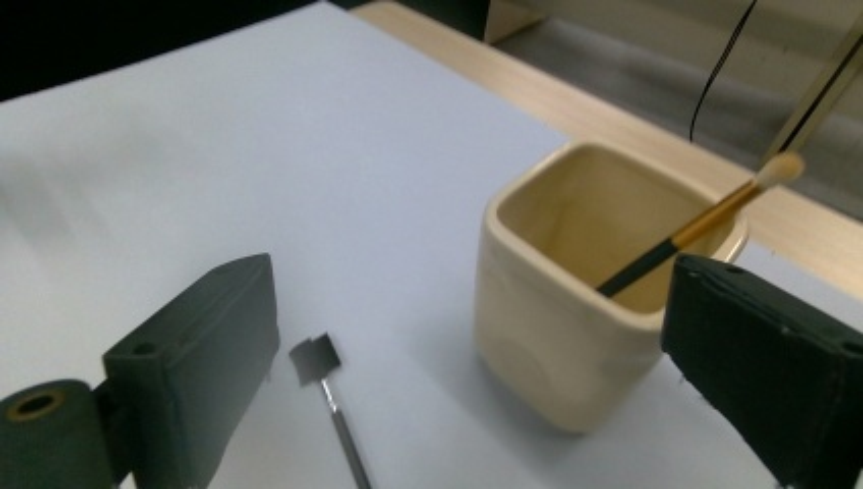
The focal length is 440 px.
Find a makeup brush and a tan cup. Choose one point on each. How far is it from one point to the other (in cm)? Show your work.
Makeup brush: at (782, 168), depth ≈ 15.4 cm
Tan cup: at (597, 204), depth ≈ 22.0 cm
Difference in the image plane ≈ 4.1 cm
Depth difference = 22.0 - 15.4 = 6.6 cm
Straight-line distance = √(difference in the image plane² + depth difference²) = √(4.1² + 6.6²) = 7.8 cm
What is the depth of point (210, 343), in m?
0.066
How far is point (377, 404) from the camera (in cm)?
23.8
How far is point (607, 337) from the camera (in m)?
0.152
